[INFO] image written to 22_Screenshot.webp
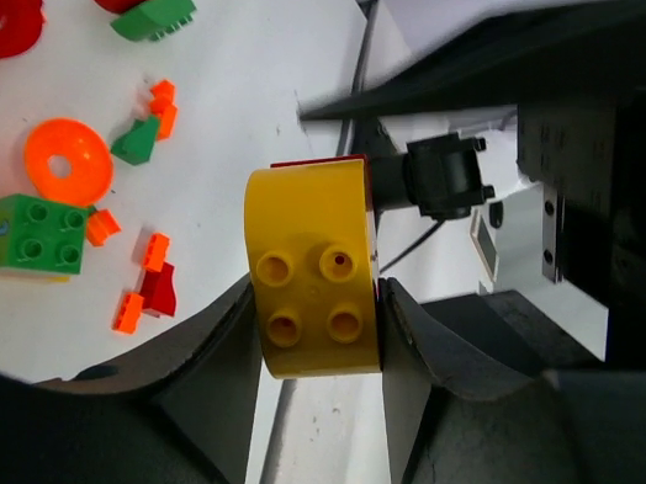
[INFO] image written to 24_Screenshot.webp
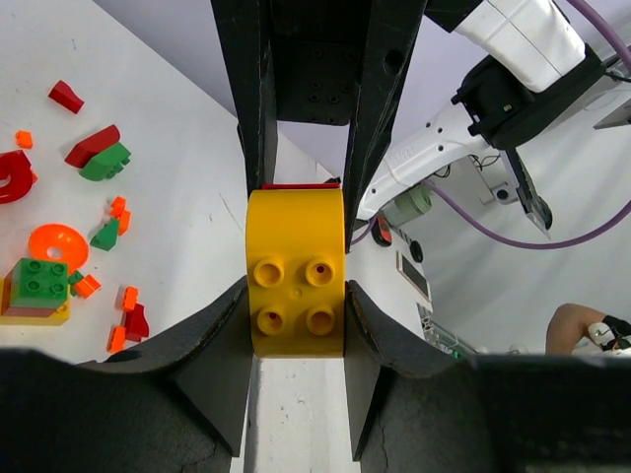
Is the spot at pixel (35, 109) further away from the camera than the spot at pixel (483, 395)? yes
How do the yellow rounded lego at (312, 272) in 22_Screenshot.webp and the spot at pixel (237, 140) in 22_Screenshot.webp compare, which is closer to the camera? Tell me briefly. The yellow rounded lego at (312, 272) in 22_Screenshot.webp is closer to the camera.
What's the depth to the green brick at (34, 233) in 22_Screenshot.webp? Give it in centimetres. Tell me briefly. Looks like 21.0 centimeters.
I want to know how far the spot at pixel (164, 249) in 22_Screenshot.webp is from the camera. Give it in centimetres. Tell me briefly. About 31.7 centimeters from the camera.
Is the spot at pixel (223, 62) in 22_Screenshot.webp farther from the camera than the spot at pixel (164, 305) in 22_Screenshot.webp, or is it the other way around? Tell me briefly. That's the spot at pixel (223, 62) in 22_Screenshot.webp.
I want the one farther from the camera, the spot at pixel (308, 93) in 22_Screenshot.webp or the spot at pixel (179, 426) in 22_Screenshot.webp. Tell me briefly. The spot at pixel (308, 93) in 22_Screenshot.webp.
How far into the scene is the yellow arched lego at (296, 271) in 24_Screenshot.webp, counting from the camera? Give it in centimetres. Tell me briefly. I'd estimate 12.3 centimeters.
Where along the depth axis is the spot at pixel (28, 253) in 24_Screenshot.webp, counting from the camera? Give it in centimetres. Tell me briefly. About 33.9 centimeters from the camera.
